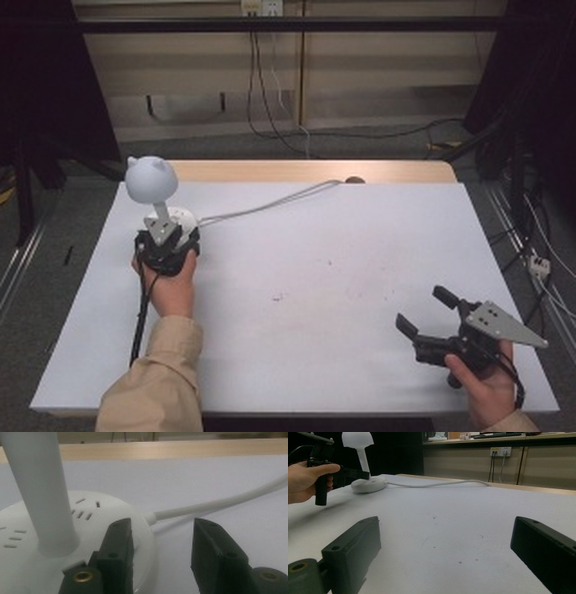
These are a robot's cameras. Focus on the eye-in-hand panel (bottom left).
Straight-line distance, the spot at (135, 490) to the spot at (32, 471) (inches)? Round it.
approx. 6 in
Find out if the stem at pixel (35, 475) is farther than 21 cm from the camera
no
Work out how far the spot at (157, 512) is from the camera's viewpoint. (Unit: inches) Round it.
approx. 7 in
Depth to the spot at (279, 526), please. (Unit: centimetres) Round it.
approx. 20 cm
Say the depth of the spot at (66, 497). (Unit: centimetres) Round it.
approx. 12 cm
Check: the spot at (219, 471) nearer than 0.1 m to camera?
no
